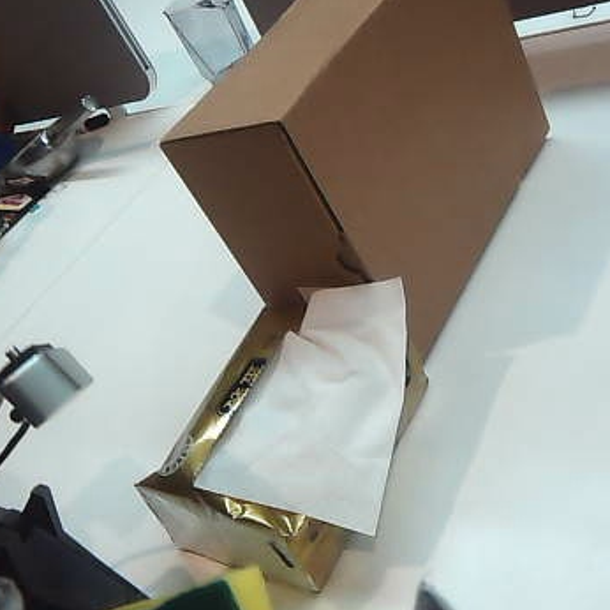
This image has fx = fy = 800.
The camera is separated from the gold tissue pack by 37.0 cm.
The width across the brown cardboard box works out to 24.2 cm.
The brown cardboard box lies at roughly 41.9 cm from the camera.
